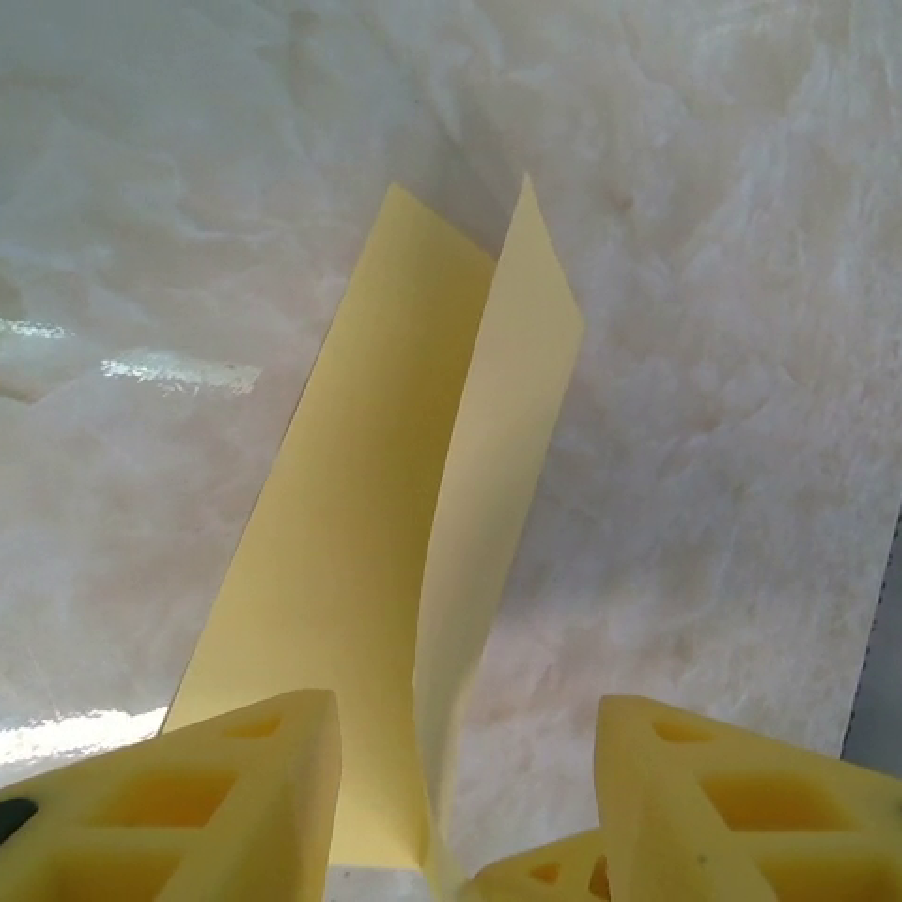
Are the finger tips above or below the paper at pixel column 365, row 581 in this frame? Below
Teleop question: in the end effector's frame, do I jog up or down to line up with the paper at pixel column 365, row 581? Down
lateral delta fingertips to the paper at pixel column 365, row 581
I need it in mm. Left 31 mm
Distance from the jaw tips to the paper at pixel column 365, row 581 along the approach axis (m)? Around 0.114 m
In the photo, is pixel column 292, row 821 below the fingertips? Yes
